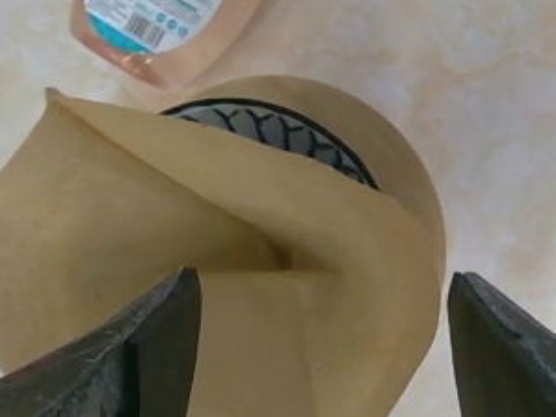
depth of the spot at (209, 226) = 0.18 m
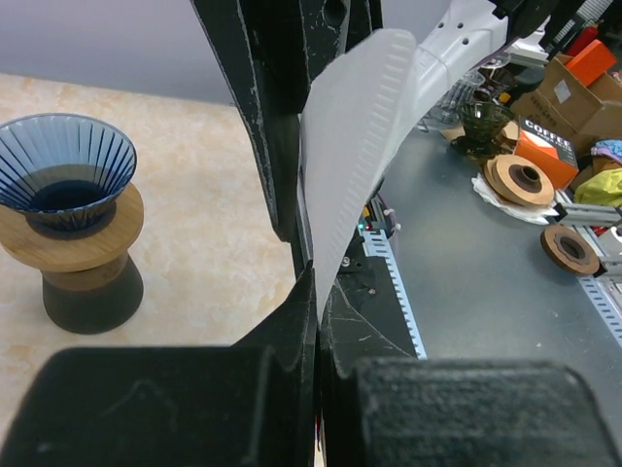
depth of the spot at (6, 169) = 0.26 m
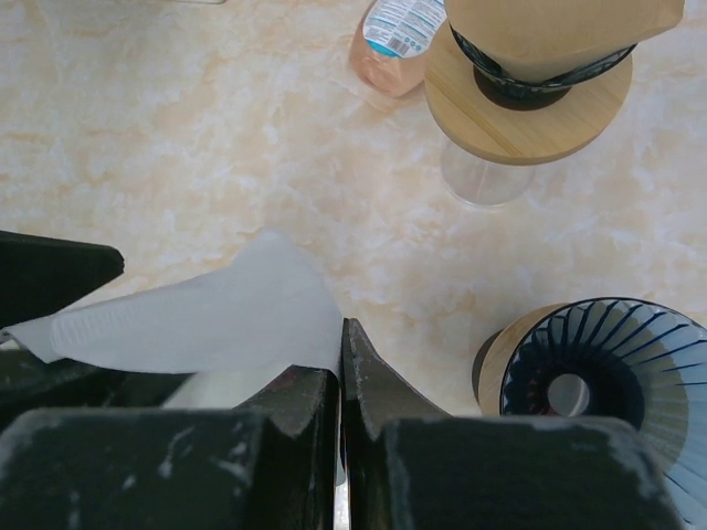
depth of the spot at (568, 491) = 0.03 m
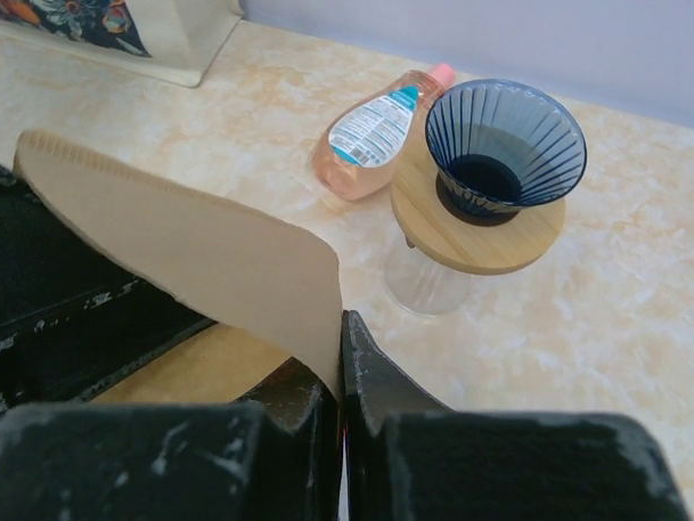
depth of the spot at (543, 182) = 0.28 m
